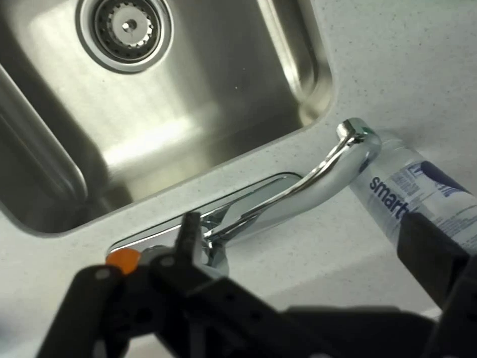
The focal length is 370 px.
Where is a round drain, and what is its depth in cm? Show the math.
Position in the image: (124, 22)
Edge pixels: (79, 34), (171, 34)
Apparent size = 171 - 79 = 92 px
Actual size ≈ 11.9 cm
Distance from the camera = focal length · actual size / apparent size = 370 · 11.9 / 92 = 47.9 cm
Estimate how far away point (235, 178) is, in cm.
41.4
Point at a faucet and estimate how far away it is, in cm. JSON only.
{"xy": [320, 185], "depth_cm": 26.2}
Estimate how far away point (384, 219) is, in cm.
33.2
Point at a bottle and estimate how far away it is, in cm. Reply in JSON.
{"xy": [400, 186], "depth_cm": 33.0}
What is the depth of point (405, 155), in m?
0.358
